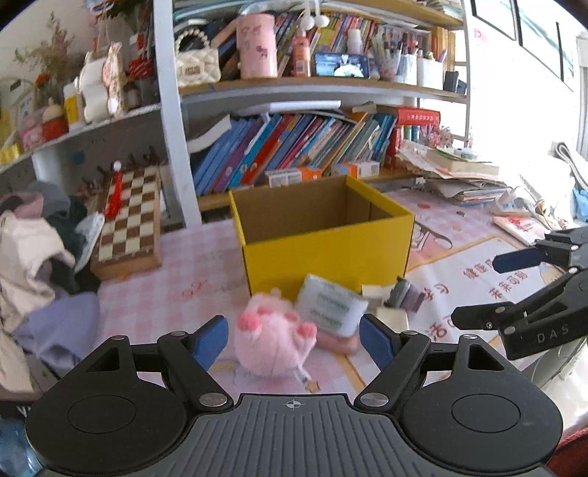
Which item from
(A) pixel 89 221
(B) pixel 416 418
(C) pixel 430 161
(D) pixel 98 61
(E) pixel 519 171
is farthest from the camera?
(E) pixel 519 171

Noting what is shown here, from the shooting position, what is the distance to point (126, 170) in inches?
22.53

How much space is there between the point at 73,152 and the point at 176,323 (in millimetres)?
759

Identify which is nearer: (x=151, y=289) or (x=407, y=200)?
(x=151, y=289)

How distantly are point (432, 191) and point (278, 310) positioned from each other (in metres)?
0.690

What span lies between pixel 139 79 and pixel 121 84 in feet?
0.278

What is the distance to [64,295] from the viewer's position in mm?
344

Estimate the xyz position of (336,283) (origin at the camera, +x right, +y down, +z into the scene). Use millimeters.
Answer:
(56, 40, 369)

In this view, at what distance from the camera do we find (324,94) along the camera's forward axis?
0.790 meters

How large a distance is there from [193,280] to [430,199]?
2.150 feet

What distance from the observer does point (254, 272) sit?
0.323m

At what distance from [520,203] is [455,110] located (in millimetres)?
437

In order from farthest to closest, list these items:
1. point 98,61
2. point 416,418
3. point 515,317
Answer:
point 98,61, point 515,317, point 416,418

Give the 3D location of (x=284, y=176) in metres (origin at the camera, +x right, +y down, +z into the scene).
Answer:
(-0.027, -0.198, 0.685)

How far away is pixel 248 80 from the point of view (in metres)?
0.520

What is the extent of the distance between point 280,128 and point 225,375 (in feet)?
1.995

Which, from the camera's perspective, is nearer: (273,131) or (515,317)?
(515,317)

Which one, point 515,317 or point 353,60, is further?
point 353,60

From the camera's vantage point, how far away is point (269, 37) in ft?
1.520

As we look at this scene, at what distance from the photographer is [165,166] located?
607 mm

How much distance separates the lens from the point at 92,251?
0.437 meters

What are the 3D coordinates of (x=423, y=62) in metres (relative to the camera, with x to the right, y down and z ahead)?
(0.377, -0.561, 0.596)

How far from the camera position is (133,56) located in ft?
1.535
